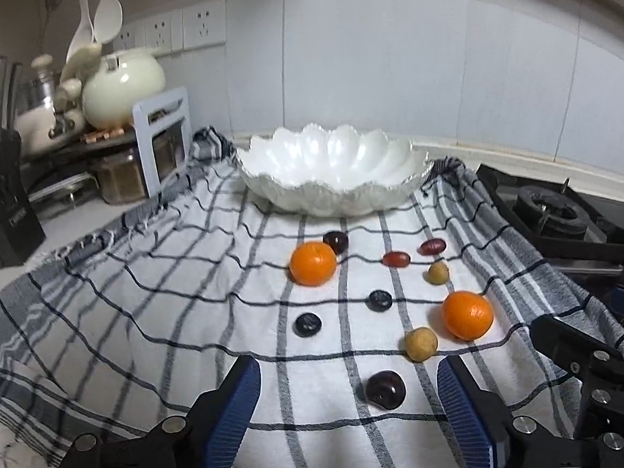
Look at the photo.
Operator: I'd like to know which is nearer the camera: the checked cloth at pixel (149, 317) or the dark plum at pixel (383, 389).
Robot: dark plum
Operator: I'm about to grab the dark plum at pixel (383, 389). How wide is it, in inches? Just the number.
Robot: 1.1
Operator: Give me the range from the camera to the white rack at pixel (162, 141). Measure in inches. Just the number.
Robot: 18.1
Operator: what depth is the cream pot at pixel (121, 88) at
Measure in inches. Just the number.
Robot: 14.2
